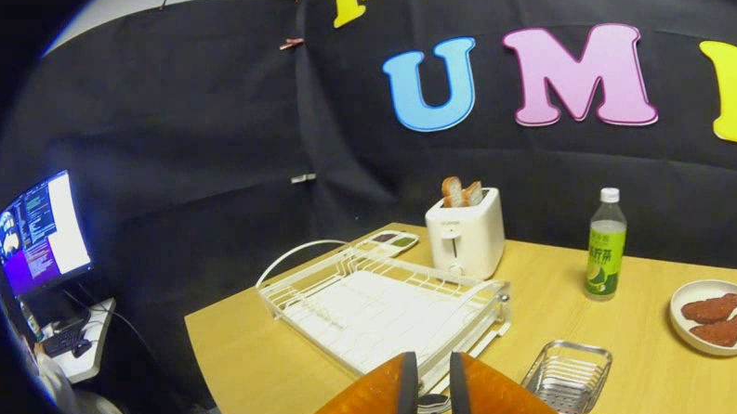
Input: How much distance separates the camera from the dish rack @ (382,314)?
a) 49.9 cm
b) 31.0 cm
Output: a)
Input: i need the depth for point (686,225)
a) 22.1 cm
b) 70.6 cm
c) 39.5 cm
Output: c)
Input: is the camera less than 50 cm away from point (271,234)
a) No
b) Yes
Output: a)
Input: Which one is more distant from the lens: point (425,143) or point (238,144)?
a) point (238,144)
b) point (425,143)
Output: a)
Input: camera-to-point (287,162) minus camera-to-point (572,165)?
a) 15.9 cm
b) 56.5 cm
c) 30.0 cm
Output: b)
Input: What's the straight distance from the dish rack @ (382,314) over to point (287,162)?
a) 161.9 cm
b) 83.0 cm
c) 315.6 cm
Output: b)
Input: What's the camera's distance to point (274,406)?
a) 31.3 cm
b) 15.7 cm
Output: a)
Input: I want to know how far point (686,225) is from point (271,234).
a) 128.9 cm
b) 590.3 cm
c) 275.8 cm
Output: a)
